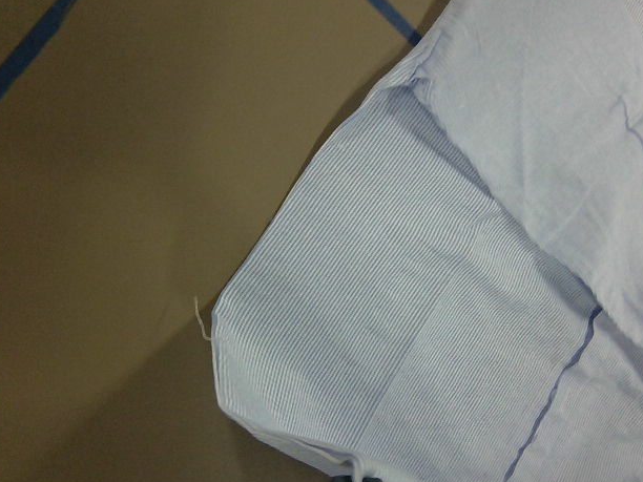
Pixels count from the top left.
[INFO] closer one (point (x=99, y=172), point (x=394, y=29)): point (x=99, y=172)
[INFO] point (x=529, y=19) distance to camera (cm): 36
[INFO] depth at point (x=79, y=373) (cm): 27
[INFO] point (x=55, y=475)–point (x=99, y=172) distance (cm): 17
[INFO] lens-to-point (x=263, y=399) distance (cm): 30
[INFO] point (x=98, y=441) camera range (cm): 28
